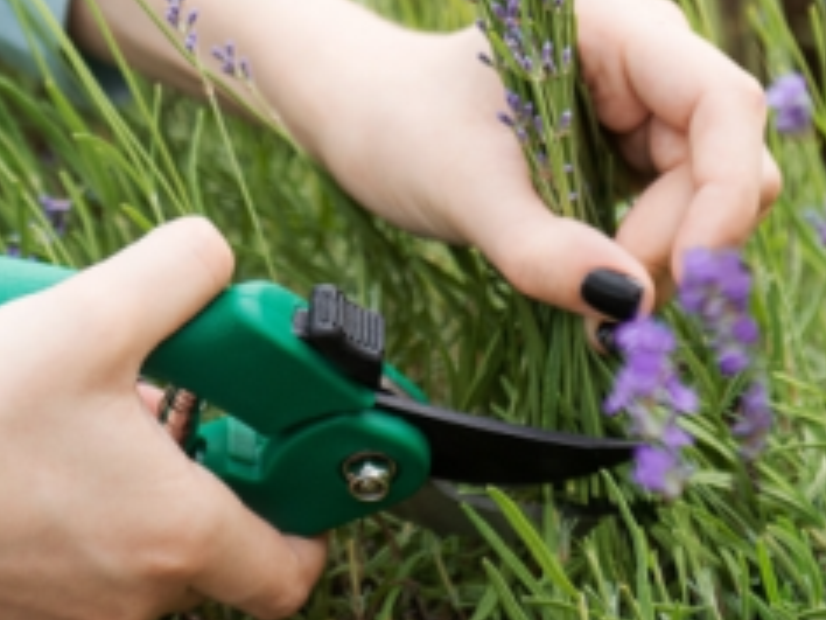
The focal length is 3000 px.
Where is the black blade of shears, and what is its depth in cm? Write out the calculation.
Position in the image: (502, 446)
Opposite edges: (379, 408), (624, 464)
Size in pixels = sqrt((624 - 379)^2 + (464 - 408)^2) = 251 px
Real size: about 5.7 cm
Depth = focal length * real size / size in pixels = 3000 * 5.7 / 251 = 68.1 cm
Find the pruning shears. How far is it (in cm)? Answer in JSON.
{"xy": [253, 376], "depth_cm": 66.8}
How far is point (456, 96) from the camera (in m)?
0.723
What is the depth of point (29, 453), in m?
0.661
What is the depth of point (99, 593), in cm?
67.3
